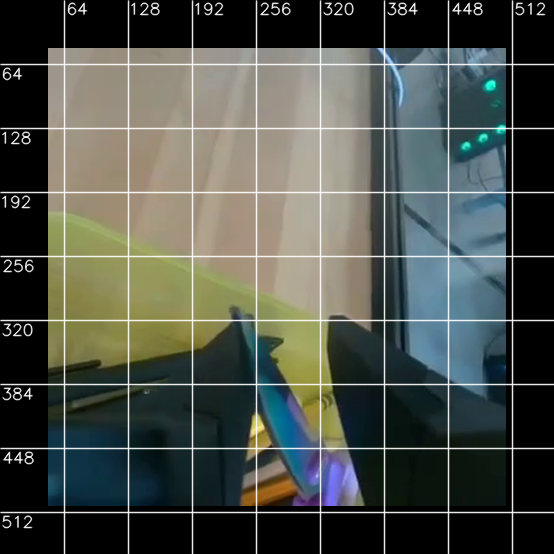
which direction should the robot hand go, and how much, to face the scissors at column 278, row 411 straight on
The move is 0.4cm left and 0.5cm down.
